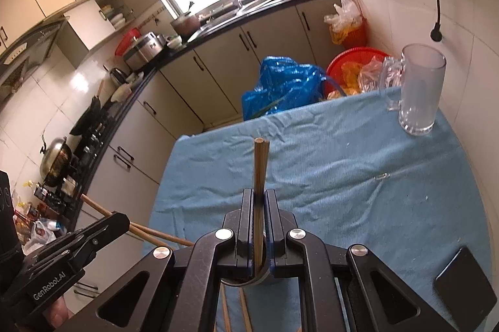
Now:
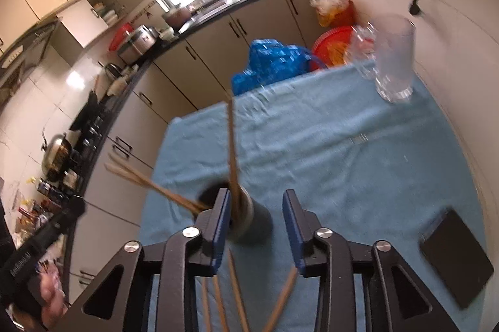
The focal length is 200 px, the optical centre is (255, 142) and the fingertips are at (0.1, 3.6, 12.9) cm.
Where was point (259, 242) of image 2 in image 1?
[275, 282]
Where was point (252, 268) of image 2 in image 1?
[266, 307]
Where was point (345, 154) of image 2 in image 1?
[367, 191]
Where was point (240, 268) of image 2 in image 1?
[253, 307]
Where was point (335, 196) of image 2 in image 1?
[355, 236]
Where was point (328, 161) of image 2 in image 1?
[349, 198]
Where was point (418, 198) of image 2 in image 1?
[436, 238]
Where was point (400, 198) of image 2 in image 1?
[418, 238]
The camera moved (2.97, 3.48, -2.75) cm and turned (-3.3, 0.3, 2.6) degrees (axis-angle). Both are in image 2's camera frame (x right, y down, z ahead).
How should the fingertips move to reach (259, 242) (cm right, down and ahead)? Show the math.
Match in image 1: (275, 282)
Lens distortion: too large to triangulate
Depth by eye ≈ 28.1 cm
Right of the camera ≈ 0.6 cm
Down from the camera ≈ 15.3 cm
Offset = (right, down, depth) - fingertips = (0.6, 15.3, 28.1) - (0.1, 3.6, 12.9) = (0.5, 11.7, 15.2) cm
Between the fingers? no
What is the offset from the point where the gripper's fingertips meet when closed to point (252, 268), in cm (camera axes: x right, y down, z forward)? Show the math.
Match in image 1: (266, 307)
Lens distortion: too large to triangulate
Depth by eye ≈ 26.8 cm
Right of the camera ≈ -0.5 cm
Down from the camera ≈ 19.7 cm
Offset = (right, down, depth) - fingertips = (-0.5, 19.7, 26.8) - (0.1, 3.6, 12.9) = (-0.6, 16.1, 13.9) cm
Between the fingers? no
